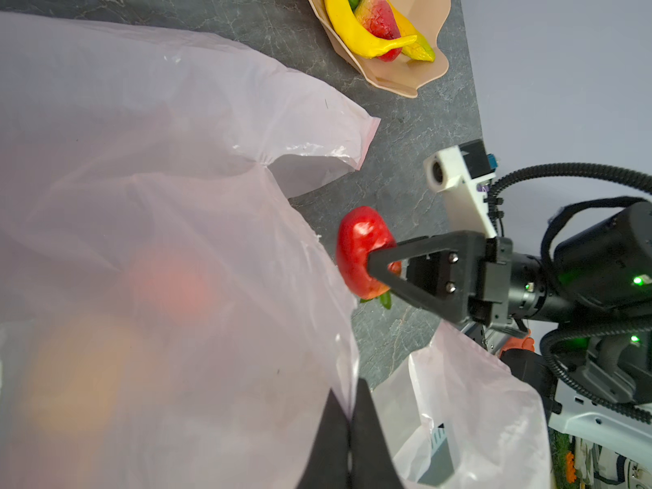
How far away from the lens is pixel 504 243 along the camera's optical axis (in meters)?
0.18

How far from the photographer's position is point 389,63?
1.130ft

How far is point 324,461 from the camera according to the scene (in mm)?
64

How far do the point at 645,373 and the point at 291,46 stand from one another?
0.41 metres

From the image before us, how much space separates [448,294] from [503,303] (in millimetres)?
34

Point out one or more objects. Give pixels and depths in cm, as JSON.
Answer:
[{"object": "red strawberry", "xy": [364, 254], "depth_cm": 19.6}]

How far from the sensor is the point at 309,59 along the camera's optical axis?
32.0cm

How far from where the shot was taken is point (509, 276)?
0.570 feet

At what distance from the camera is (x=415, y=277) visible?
20.1 cm

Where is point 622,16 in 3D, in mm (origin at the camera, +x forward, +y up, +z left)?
(398, 334, -463)

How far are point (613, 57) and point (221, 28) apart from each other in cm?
59.3

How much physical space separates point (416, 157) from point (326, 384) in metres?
0.35

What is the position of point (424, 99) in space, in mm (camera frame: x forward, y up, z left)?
(449, 228, -167)

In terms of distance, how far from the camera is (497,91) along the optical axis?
53.6 centimetres

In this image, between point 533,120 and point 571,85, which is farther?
point 533,120

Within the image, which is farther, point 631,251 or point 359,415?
point 631,251

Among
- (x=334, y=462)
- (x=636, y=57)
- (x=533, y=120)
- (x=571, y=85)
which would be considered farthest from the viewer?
(x=533, y=120)

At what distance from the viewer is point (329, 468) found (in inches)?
2.44
